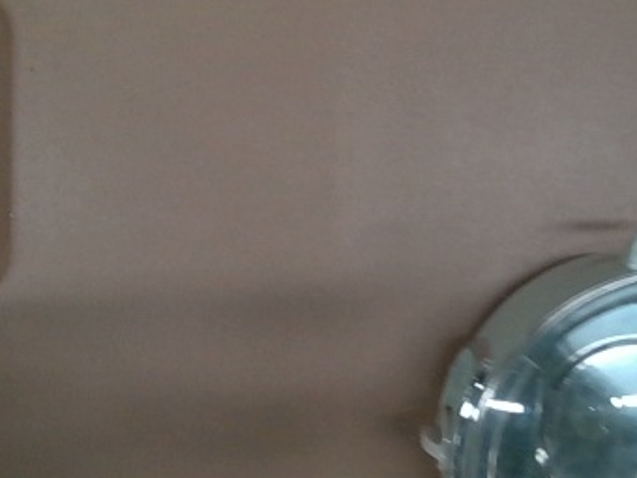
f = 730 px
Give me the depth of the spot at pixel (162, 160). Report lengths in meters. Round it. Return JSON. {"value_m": 0.54}
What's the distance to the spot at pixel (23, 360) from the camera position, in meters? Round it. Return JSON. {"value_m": 0.56}
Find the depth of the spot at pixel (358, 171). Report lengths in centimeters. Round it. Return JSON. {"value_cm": 52}
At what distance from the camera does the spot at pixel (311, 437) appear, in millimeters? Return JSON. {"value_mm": 526}
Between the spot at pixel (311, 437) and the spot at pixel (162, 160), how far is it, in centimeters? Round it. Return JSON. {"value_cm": 23}
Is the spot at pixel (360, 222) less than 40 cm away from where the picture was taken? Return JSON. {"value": false}
